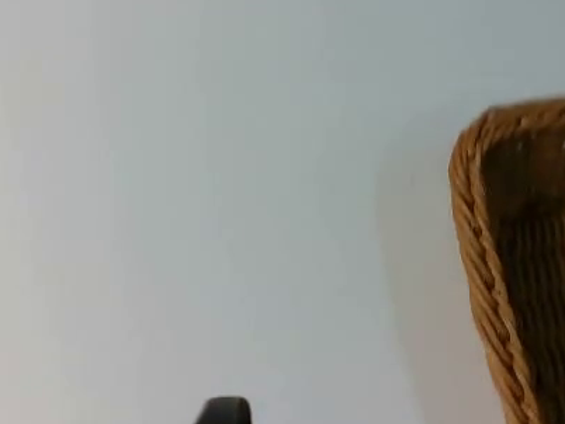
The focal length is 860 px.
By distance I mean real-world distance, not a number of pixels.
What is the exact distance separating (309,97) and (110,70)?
0.387 ft

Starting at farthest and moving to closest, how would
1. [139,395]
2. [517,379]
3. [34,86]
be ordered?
[34,86] > [139,395] > [517,379]

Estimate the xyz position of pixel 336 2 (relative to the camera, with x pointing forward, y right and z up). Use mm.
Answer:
(522, 33, 127)

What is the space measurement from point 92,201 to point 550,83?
0.27m

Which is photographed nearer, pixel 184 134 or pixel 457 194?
pixel 457 194

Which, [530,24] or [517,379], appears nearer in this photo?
[517,379]

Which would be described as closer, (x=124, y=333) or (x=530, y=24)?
(x=124, y=333)

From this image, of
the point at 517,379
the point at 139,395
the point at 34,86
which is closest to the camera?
the point at 517,379

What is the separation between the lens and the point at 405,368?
44.1cm

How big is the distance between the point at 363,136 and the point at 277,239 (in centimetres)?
7.8

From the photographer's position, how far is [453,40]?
51.1 centimetres

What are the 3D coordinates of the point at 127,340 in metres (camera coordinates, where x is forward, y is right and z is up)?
(0.448, -0.080, -0.067)

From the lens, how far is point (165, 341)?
44.7 centimetres

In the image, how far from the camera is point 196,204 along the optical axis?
475 millimetres

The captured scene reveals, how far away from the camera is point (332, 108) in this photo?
0.49 m

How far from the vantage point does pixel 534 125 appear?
16.32 inches

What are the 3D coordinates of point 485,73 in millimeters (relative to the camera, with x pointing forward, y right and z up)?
(502, 118, 81)

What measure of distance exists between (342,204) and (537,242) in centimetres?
10.6

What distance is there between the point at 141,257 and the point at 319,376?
0.12 meters

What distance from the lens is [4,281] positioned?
1.513 feet

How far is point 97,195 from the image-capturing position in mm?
478

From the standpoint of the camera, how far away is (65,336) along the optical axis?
45.0 cm

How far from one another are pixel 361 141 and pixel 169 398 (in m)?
0.18
